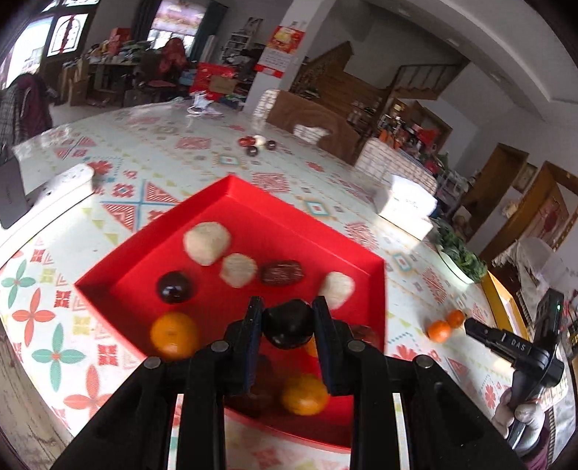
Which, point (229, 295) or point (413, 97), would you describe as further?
point (413, 97)

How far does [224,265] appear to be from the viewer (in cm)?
19.2

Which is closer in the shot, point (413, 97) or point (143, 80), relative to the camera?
point (143, 80)

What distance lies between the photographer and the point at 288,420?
12.4cm

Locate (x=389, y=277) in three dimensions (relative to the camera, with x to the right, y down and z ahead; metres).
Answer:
(0.154, 0.064, 0.319)

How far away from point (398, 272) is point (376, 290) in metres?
0.12

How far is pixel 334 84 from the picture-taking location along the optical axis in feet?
11.36

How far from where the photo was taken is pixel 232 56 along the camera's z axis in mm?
2162

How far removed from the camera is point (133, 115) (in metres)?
0.42

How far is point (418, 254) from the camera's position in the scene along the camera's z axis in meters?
0.43

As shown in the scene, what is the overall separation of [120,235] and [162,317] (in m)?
0.12

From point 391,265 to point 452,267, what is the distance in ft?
0.86

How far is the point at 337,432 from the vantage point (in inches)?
4.90

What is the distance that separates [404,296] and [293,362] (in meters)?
0.22

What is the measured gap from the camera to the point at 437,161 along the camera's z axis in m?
2.39

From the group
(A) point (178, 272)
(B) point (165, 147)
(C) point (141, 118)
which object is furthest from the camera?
(C) point (141, 118)

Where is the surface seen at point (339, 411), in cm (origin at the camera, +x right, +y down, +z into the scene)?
(4.2, 14.3, 14.0)

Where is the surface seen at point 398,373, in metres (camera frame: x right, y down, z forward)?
(0.040, 0.050, 0.064)

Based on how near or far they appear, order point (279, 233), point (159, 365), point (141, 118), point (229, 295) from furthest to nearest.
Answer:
point (141, 118), point (279, 233), point (229, 295), point (159, 365)

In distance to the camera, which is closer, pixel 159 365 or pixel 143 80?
pixel 159 365

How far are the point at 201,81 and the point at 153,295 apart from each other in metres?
2.84

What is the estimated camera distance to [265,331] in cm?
11.3

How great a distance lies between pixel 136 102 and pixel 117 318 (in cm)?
353.1
